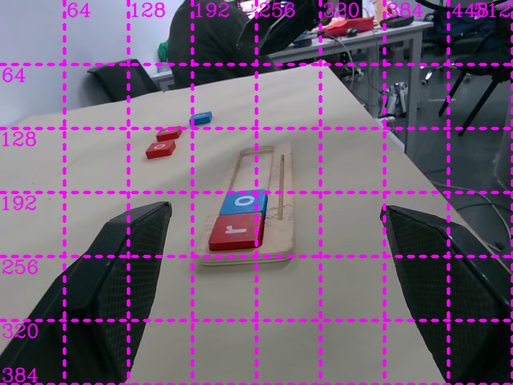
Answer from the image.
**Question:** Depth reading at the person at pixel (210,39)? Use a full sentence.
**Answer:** The distance between the camera and the person at pixel (210,39) comes out to 0.936 metres.

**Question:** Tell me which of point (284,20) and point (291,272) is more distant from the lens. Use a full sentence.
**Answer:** From the camera's viewpoint, the farther of point (284,20) and point (291,272) is point (284,20).

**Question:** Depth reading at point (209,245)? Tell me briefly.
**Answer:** The depth of point (209,245) is 0.186 metres.

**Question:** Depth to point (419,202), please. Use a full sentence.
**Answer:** Relative to the camera, point (419,202) sits at a depth of 0.196 metres.

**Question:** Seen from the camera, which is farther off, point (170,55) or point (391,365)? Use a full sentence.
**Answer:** Between point (391,365) and point (170,55), the one that lies farther from the camera is point (170,55).

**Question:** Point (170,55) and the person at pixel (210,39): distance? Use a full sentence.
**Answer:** distance from point (170,55) to the person at pixel (210,39) is roughly 0.165 metres

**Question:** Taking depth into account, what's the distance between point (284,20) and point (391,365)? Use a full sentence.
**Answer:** A straight line from point (284,20) to point (391,365) would be 0.276 metres long.

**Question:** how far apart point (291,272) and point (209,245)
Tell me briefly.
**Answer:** Point (291,272) and point (209,245) sit about 0.052 metres from each other.

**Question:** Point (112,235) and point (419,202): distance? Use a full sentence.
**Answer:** The direct distance between point (112,235) and point (419,202) works out to 0.184 metres.

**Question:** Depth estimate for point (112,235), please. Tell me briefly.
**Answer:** The image puts point (112,235) at a depth of 0.070 metres.

